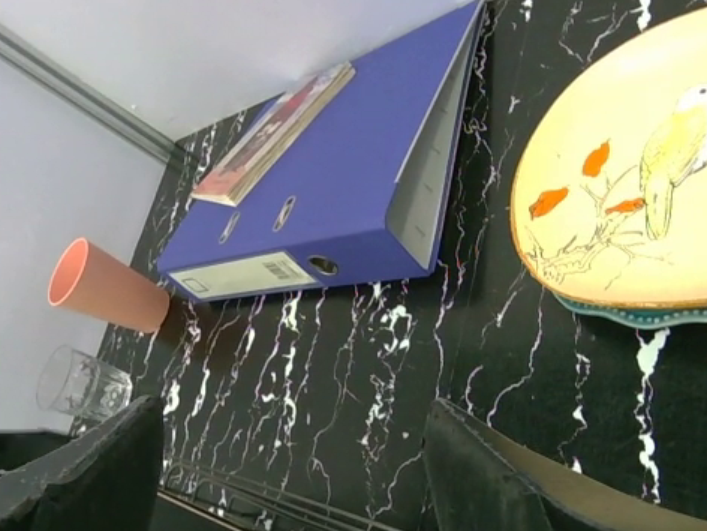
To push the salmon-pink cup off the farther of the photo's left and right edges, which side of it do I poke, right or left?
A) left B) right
A
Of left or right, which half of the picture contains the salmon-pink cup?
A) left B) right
A
